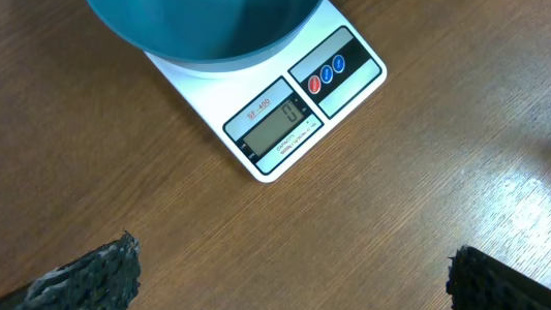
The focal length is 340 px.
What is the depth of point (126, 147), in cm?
29.1
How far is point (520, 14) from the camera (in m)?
0.34
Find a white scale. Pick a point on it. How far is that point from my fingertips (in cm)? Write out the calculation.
Where the fingertips would meet: at (297, 262), depth ≈ 9.5 cm
White scale: at (273, 104), depth ≈ 28.5 cm
Forward = object depth - fingertip depth = 28.5 - 9.5 = 19.0 cm
Right of the fingertips ≈ -2.2 cm
Down from the fingertips ≈ -6.6 cm
Distance = √(forward² + right² + down²) = √(19.0² + (-2.2)² + (-6.6)²) = 20.2 cm
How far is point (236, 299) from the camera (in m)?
0.28
